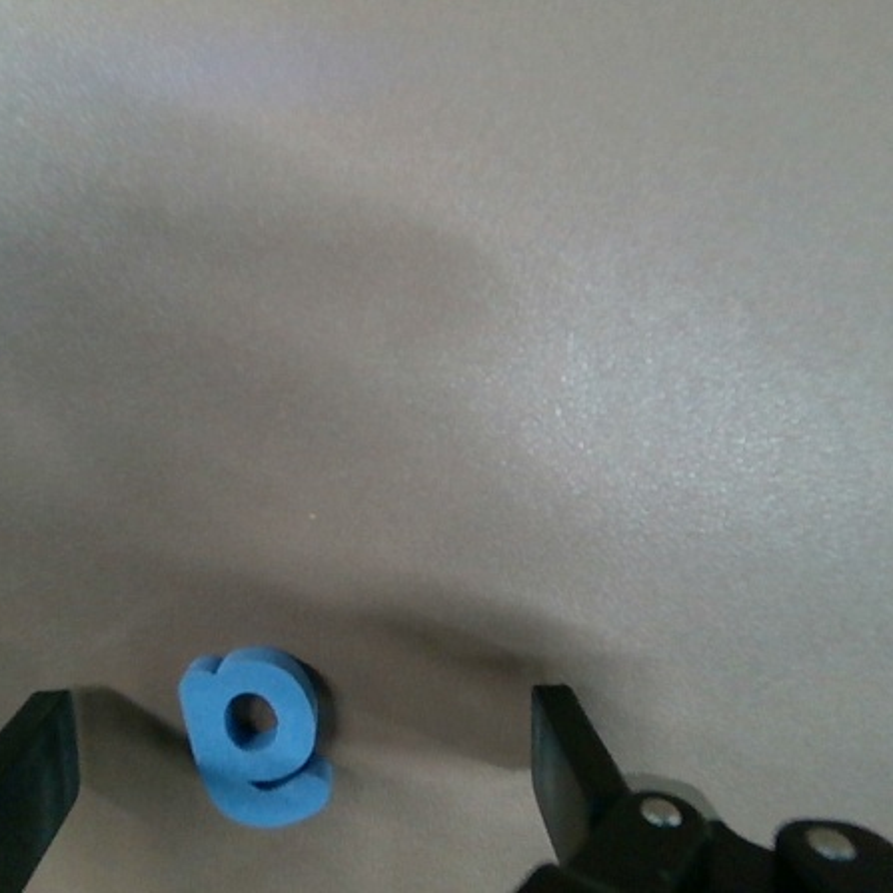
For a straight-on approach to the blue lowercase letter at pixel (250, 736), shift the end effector 1.0 cm to the left and 0.0 cm down.
